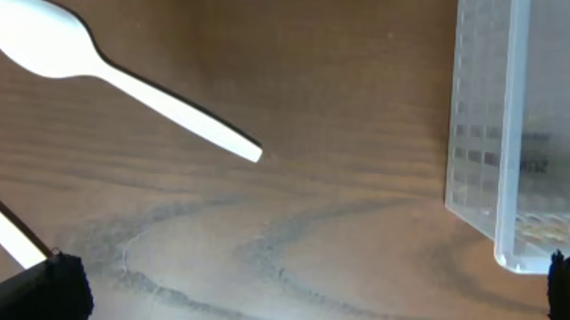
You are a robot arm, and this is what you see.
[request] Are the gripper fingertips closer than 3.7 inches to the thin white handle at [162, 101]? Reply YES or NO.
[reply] NO
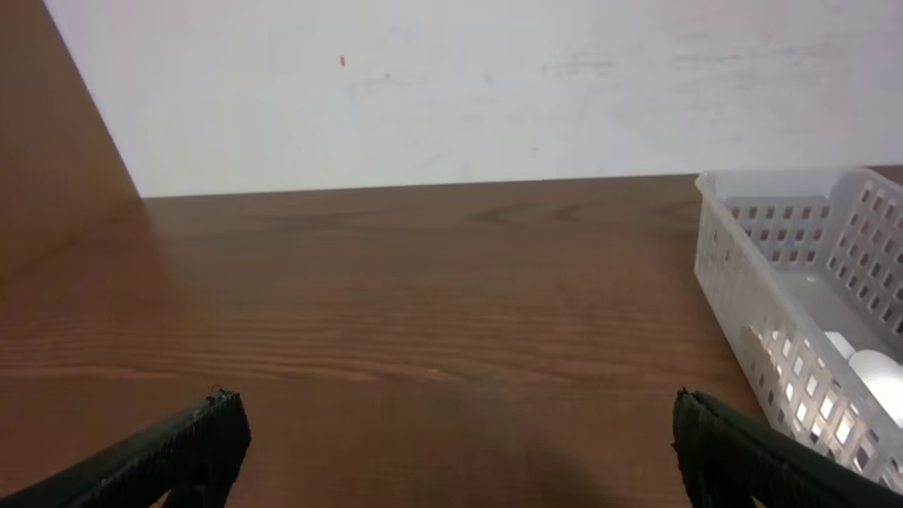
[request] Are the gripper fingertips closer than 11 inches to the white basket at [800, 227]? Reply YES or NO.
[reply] NO
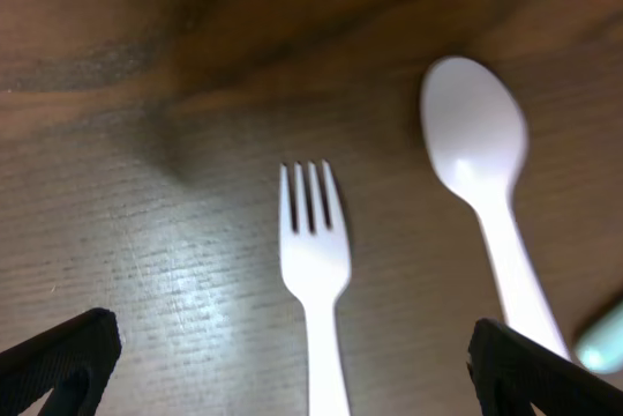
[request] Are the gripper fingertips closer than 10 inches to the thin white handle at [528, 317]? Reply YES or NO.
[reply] YES
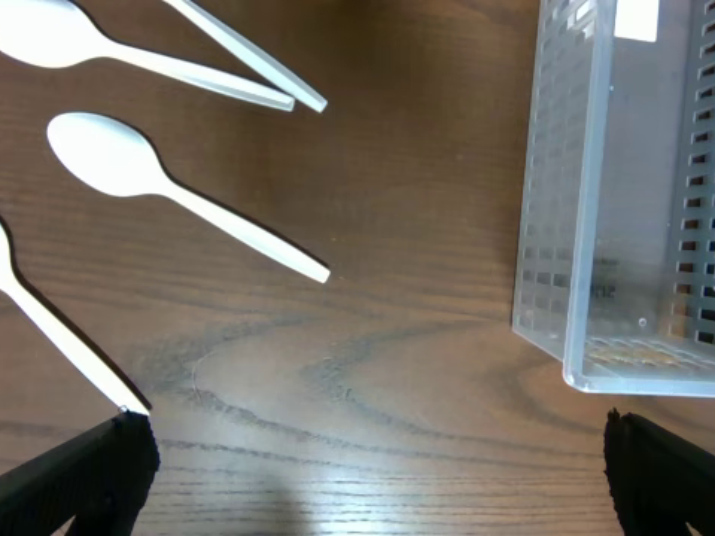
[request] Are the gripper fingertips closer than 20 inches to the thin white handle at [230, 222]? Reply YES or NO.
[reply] YES
